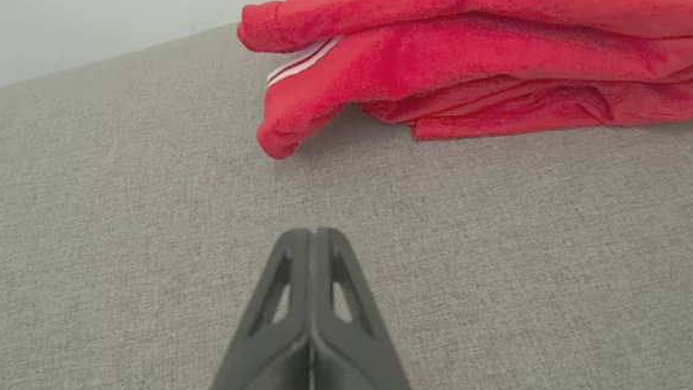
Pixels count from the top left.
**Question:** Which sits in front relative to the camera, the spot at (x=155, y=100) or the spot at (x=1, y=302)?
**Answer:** The spot at (x=1, y=302).

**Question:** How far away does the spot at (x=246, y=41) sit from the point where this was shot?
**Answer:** 10.8 in.

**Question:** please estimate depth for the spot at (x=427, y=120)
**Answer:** 11.0 in.

